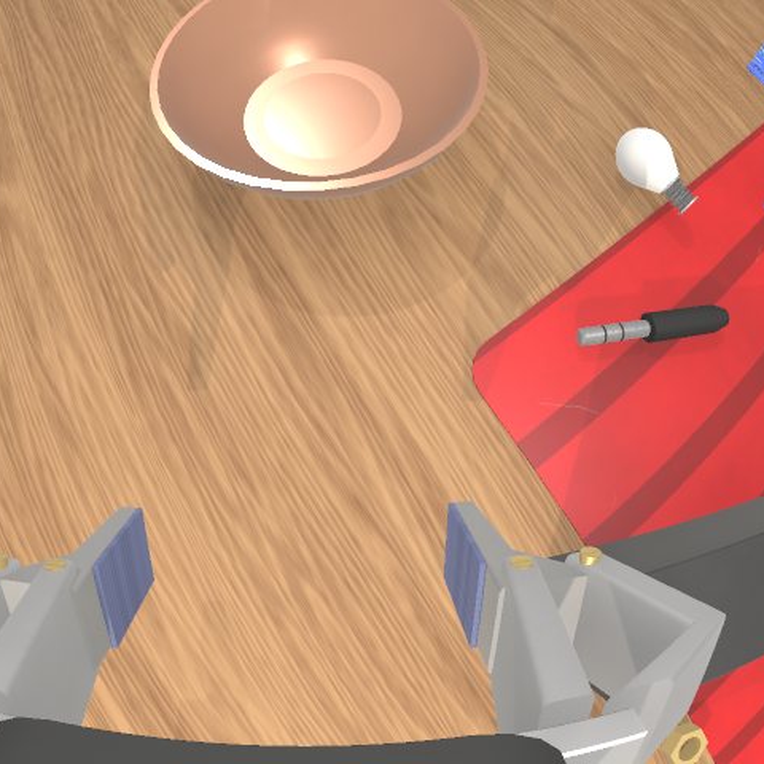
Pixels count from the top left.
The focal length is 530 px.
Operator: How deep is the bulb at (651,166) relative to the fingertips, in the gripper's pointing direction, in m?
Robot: 0.058 m ahead.
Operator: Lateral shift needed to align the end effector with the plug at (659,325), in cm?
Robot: My estimate is 12.8 cm right.
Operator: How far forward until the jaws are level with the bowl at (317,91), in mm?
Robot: Roughly 98 mm ahead of the tips.
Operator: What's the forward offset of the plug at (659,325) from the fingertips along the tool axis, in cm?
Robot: Approx. 4.4 cm.
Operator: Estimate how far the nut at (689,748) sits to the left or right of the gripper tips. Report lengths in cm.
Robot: Should be 15.2 cm right.
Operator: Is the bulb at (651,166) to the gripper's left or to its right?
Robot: Right, that's it.
